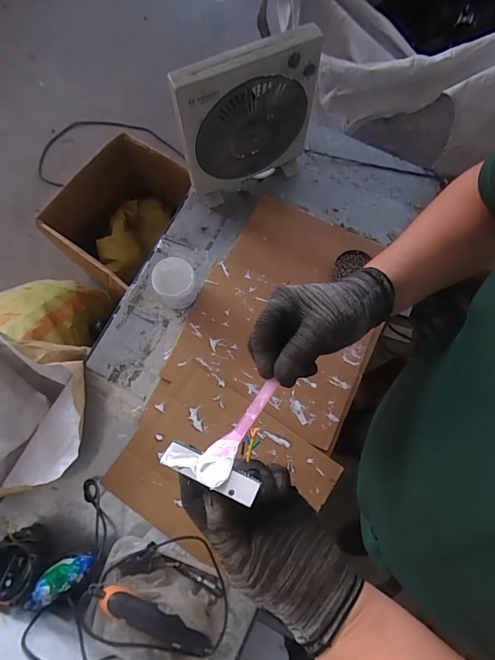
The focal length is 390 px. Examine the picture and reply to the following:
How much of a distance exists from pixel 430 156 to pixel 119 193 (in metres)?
1.02

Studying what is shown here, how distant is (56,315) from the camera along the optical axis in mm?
1196

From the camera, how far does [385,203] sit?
1.03 m

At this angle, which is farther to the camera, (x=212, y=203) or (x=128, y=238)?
(x=128, y=238)

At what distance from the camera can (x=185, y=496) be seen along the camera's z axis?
0.34 meters

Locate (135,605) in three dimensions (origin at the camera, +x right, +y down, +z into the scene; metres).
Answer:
(-0.200, 0.495, 0.692)

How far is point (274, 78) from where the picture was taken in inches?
29.80

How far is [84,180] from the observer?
1244 mm

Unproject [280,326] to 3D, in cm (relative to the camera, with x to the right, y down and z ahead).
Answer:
(3.1, -0.3, 35.7)

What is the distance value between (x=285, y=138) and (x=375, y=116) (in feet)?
1.41

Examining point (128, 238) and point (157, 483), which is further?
point (128, 238)

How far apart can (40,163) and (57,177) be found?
0.301 ft

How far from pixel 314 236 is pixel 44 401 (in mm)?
795

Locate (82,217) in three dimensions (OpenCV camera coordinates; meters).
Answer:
(-0.583, -0.397, 1.364)

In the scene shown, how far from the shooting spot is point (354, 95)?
44.68 inches

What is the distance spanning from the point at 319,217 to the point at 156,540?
2.807 feet

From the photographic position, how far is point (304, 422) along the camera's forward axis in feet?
2.84

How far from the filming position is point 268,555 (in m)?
0.29

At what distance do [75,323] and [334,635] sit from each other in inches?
44.93

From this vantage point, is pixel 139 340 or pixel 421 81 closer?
pixel 139 340

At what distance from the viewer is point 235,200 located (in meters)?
1.02

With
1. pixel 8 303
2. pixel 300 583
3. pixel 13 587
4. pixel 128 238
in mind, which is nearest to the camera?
pixel 300 583

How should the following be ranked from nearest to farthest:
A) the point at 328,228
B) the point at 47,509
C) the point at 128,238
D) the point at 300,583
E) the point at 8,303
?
1. the point at 300,583
2. the point at 47,509
3. the point at 328,228
4. the point at 8,303
5. the point at 128,238
